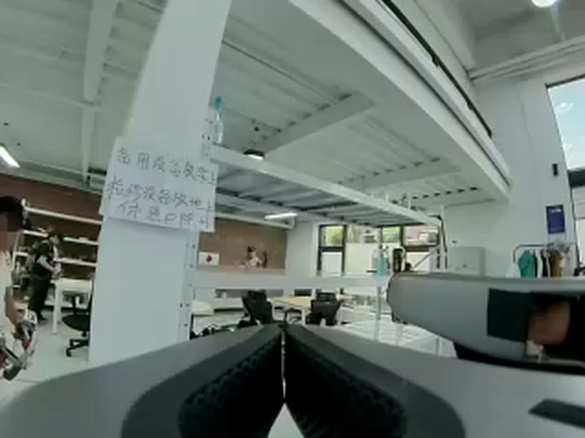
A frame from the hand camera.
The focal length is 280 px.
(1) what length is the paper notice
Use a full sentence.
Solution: The overall length of the paper notice works out to 287 mm.
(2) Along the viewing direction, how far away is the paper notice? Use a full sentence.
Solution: Measured from the camera, the paper notice is 692 mm away.
